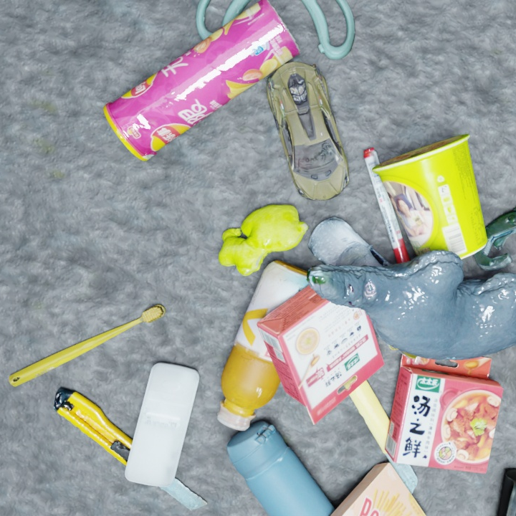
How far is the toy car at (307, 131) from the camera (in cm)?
74.4
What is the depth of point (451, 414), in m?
0.729
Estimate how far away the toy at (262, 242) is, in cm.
73.8
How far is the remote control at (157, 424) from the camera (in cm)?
74.6
